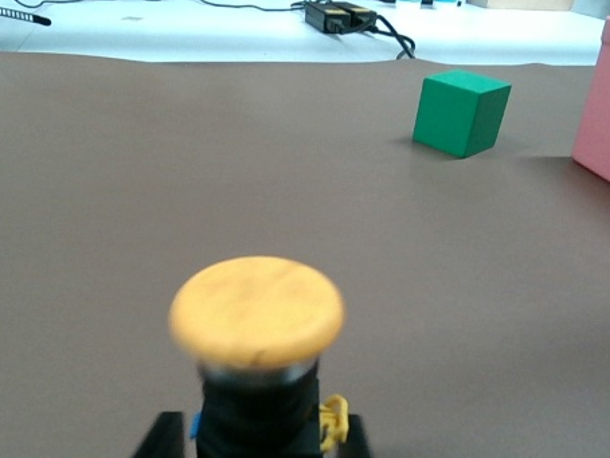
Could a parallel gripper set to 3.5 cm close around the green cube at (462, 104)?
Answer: no
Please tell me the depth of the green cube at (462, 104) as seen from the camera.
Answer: I'd estimate 0.374 m.
